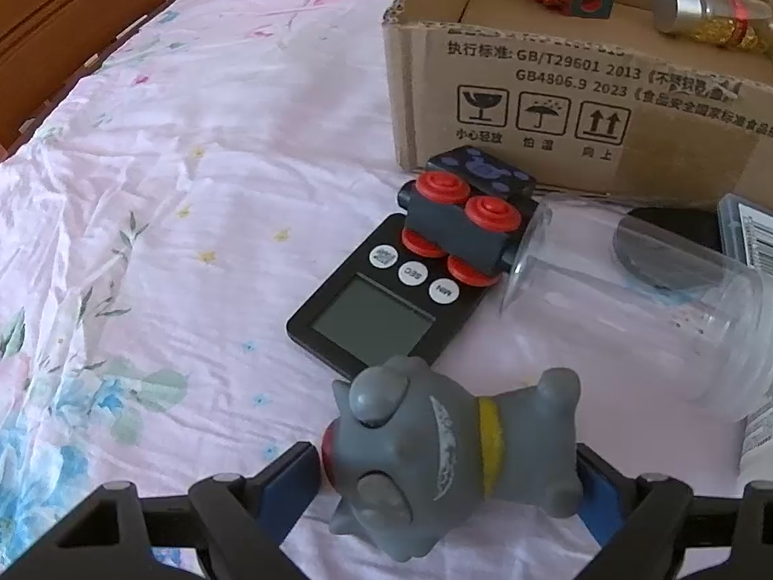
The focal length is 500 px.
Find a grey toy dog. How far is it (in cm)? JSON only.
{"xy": [412, 453], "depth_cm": 11.5}
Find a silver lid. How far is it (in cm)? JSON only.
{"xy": [675, 4], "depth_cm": 26.0}
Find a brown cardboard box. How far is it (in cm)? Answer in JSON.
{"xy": [649, 117], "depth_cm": 17.1}
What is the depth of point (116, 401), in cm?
16.3
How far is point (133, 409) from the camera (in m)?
0.163
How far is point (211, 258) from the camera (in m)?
0.197
